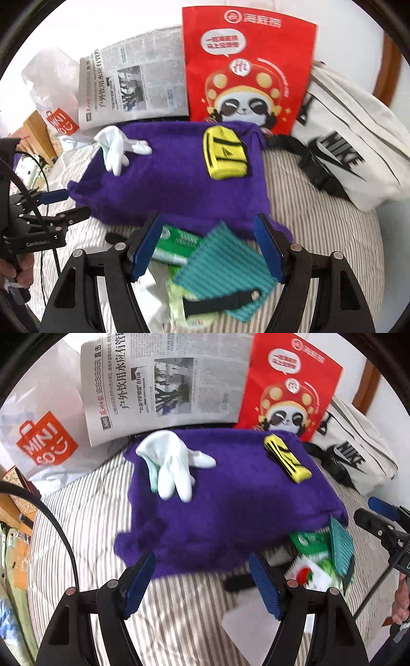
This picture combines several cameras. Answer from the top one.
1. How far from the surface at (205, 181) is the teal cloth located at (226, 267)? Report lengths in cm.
14.4 cm.
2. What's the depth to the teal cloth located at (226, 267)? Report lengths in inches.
6.1 in.
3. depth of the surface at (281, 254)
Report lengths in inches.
2.7 in.
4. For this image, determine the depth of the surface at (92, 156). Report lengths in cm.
32.4 cm.
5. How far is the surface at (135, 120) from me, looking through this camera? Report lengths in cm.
32.8 cm.
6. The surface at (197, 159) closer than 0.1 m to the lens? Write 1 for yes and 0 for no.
0
